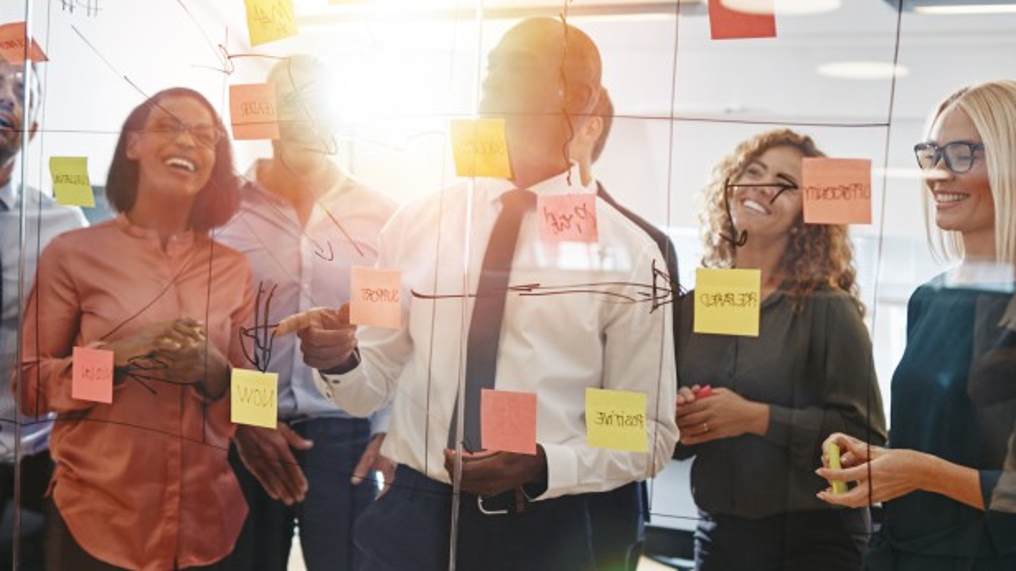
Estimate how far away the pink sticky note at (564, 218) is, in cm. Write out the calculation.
Endpoints: (539, 218), (596, 218)
Real span ~ 8.1 cm
Apparent span = 596 - 539 = 57 px
Focal length ~ 1070 px
Distance from the camera = focal length * real span / apparent span = 1070 * 8.1 / 57 = 152.1 cm
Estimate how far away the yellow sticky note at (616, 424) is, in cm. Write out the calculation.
Endpoints: (584, 420), (647, 420)
Real span ~ 8.9 cm
Apparent span = 647 - 584 = 63 px
Distance from the camera = focal length * real span / apparent span = 1070 * 8.9 / 63 = 151.2 cm
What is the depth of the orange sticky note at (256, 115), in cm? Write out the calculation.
Endpoints: (253, 83), (253, 140)
Real span ~ 9.2 cm
Apparent span = 140 - 83 = 57 px
Distance from the camera = focal length * real span / apparent span = 1070 * 9.2 / 57 = 172.7 cm
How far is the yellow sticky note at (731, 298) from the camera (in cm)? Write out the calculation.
Endpoints: (727, 268), (727, 335)
Real span ~ 8.9 cm
Apparent span = 335 - 268 = 67 px
Distance from the camera = focal length * real span / apparent span = 1070 * 8.9 / 67 = 142.1 cm
